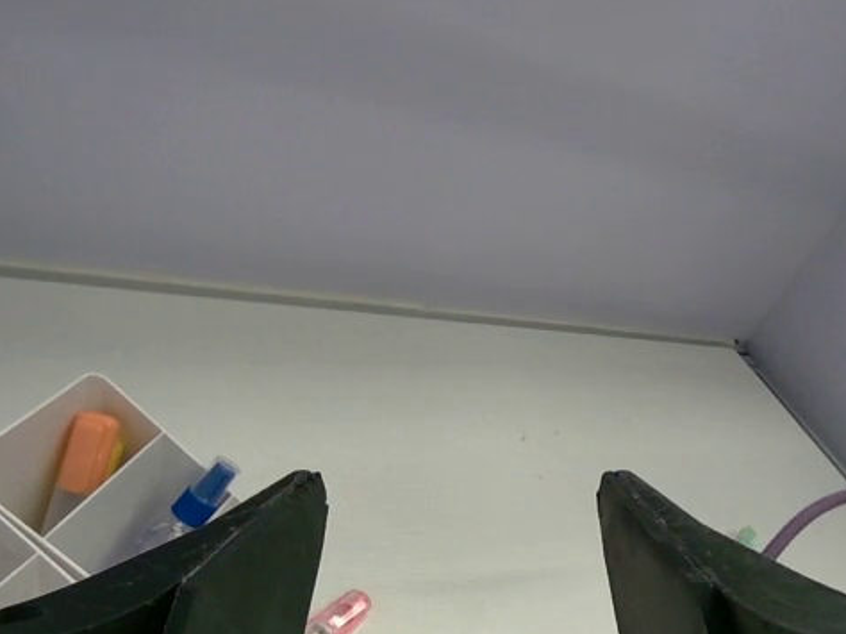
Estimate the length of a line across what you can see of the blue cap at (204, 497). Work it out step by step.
True span ≈ 4.2 cm
Opposite edges: (181, 520), (236, 466)
Apparent span = sqrt((236 - 181)^2 + (520 - 466)^2) = 77 px
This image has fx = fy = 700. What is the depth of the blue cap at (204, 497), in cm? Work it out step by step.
Depth = focal length * true span / apparent span = 700 * 4.2 / 77 = 38.2 cm
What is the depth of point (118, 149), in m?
0.616
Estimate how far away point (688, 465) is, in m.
0.772
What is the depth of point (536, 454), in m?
0.693
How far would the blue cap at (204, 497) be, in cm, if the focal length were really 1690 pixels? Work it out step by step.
Depth = focal length * true span / apparent span = 1690 * 4.2 / 77 = 92.2 cm
